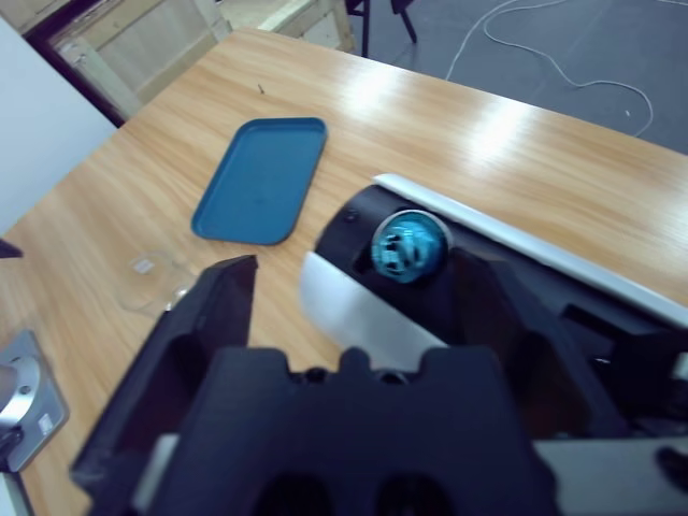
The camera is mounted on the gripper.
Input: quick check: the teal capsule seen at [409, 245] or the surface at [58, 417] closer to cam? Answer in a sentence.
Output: Of the teal capsule seen at [409, 245] and the surface at [58, 417], the shallower in depth is the teal capsule seen at [409, 245].
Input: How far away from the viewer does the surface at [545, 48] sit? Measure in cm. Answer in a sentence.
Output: The surface at [545, 48] appears at a camera distance of 156.0 centimeters.
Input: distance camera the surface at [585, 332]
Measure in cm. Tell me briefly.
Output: The surface at [585, 332] is at a depth of 11.1 centimeters.
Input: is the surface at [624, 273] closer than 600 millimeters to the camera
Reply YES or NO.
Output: YES
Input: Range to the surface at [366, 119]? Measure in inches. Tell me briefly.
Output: The surface at [366, 119] sits 19.9 inches from the camera.
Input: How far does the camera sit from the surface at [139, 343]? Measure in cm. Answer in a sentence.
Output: Relative to the camera, the surface at [139, 343] sits at a depth of 42.0 centimeters.
